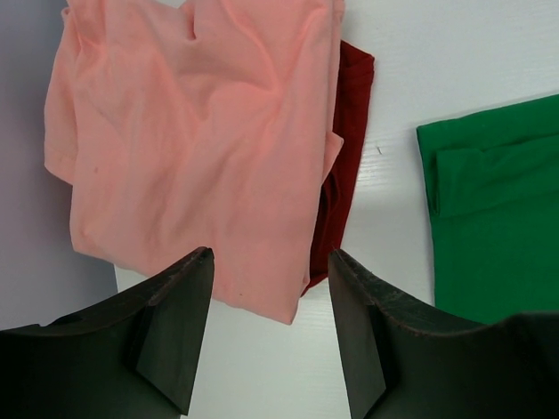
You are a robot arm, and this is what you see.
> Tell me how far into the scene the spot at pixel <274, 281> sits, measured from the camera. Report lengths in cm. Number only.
24.6
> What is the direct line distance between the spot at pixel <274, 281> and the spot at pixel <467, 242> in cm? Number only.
14.8
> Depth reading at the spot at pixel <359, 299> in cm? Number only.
9.0
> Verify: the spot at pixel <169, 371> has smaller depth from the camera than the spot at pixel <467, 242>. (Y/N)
Y
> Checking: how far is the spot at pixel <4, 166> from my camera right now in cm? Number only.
30.3
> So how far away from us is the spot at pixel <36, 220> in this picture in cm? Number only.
32.6
